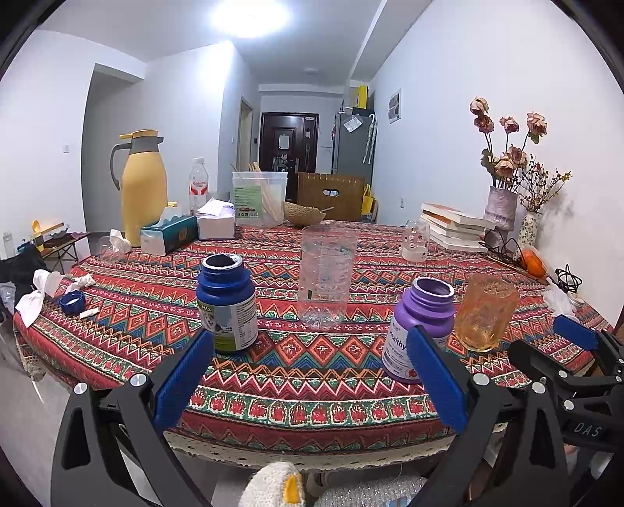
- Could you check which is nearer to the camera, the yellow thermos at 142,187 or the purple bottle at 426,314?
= purple bottle
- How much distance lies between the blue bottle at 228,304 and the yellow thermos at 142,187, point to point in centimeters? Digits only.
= 48.2
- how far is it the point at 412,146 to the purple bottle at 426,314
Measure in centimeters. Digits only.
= 207.3
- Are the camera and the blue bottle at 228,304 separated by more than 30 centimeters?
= No.
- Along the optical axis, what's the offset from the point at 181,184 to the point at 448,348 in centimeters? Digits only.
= -232.5
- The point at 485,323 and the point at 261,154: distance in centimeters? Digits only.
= 506.7
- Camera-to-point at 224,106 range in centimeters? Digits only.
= 237.9
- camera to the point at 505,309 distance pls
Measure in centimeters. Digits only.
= 20.4
